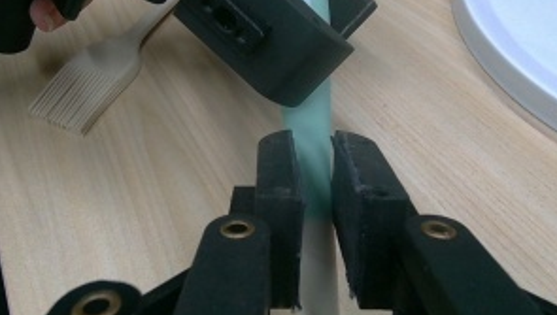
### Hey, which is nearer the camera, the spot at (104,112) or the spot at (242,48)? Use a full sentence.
Measured from the camera, the closer of the spot at (104,112) and the spot at (242,48) is the spot at (242,48).

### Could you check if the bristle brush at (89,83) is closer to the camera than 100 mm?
No.

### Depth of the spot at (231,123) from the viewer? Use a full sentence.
From the viewpoint of this photo, the spot at (231,123) is 171 mm away.

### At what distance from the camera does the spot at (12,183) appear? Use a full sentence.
The distance from the camera to the spot at (12,183) is 162 mm.

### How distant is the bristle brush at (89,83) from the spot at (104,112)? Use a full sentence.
distance from the spot at (104,112) to the bristle brush at (89,83) is roughly 15 mm

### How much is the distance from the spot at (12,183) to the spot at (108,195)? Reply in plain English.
Straight-line distance, the spot at (12,183) to the spot at (108,195): 42 mm.

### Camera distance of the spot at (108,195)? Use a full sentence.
The z-distance from the camera to the spot at (108,195) is 156 mm.

